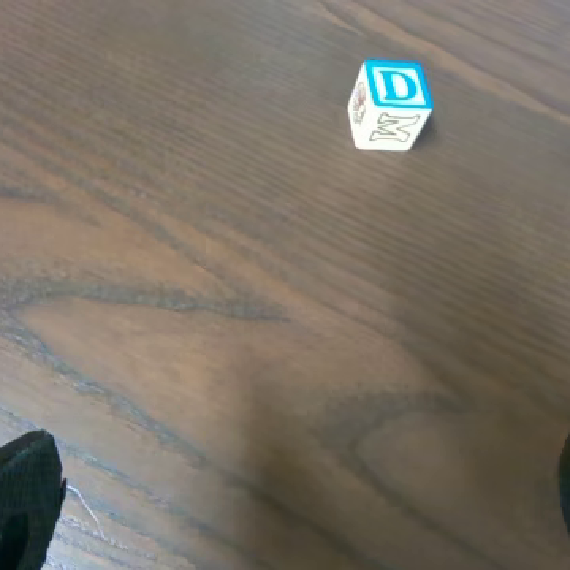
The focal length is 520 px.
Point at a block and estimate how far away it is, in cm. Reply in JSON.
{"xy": [390, 102], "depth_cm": 23.5}
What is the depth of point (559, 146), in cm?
28.5
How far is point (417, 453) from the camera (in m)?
0.198
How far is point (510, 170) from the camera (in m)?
0.271
